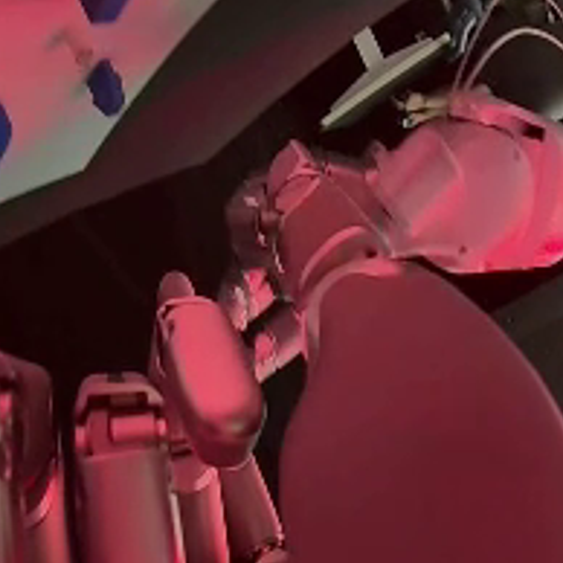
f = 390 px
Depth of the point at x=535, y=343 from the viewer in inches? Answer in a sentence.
The camera is separated from the point at x=535, y=343 by 91.4 in.
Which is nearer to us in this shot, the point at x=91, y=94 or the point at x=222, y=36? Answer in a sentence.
The nearer to the camera, of the point at x=91, y=94 and the point at x=222, y=36, is the point at x=91, y=94.
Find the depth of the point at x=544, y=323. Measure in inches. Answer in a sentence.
The distance between the lens and the point at x=544, y=323 is 94.2 in.
